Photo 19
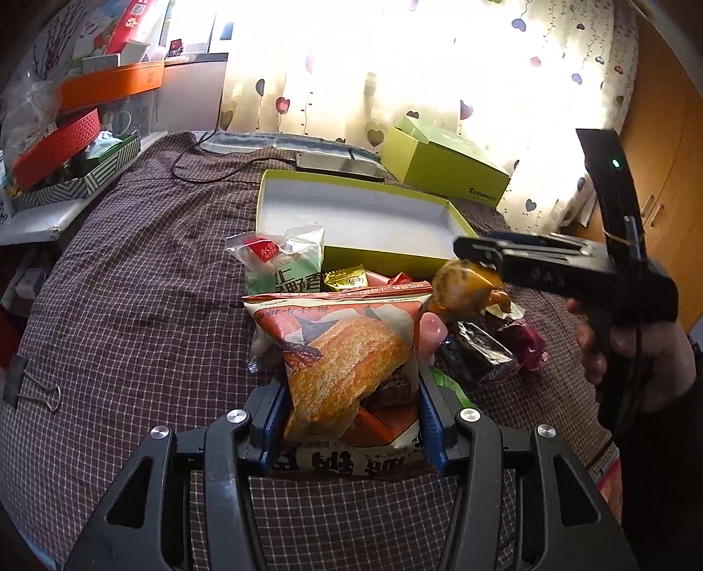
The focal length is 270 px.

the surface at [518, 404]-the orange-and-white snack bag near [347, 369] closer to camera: orange-and-white snack bag near [347, 369]
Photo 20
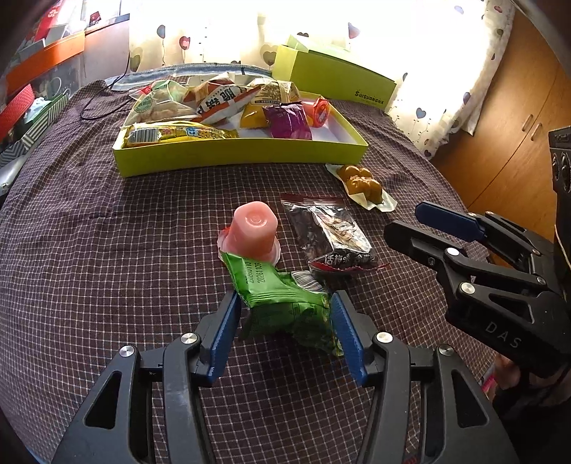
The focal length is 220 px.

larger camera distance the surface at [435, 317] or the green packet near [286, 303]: surface at [435, 317]
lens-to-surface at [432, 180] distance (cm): 31.3
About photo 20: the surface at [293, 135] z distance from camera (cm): 21.6
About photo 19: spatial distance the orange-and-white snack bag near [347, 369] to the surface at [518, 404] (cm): 21.1
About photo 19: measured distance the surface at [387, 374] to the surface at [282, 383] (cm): 3.9
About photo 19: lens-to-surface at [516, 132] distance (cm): 61.9
